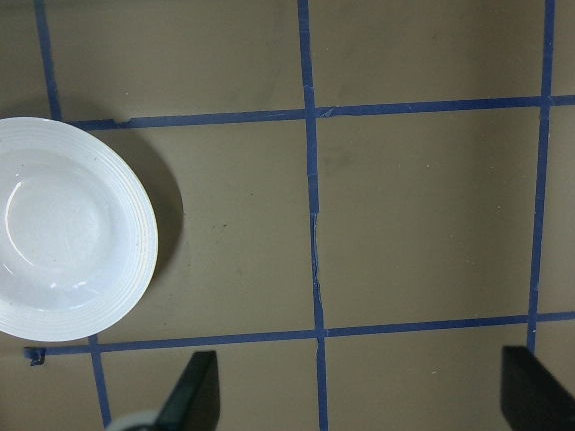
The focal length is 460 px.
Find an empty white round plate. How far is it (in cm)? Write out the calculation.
Position in the image: (65, 241)
Opposite edges: (79, 129), (79, 338)
Apparent span = 338 - 129 = 209 px
Real span ~ 21.3 cm
Depth = focal length * real span / apparent span = 460 * 21.3 / 209 = 46.9 cm
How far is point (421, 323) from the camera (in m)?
0.516
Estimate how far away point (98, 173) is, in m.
0.434
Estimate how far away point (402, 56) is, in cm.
45.2
